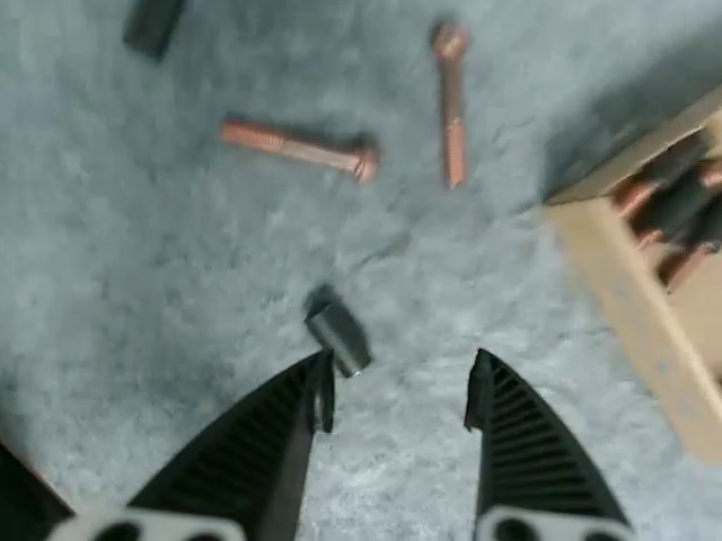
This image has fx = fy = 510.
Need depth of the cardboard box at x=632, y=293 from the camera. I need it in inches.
approximately 8.7 inches
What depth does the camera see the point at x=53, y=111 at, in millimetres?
approximately 230 millimetres
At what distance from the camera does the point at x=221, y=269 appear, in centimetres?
approximately 24.0 centimetres
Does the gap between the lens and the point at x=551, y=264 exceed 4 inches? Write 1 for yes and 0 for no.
1
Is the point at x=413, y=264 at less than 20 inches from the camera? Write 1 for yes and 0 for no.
1
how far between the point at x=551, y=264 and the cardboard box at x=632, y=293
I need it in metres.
approximately 0.043 metres
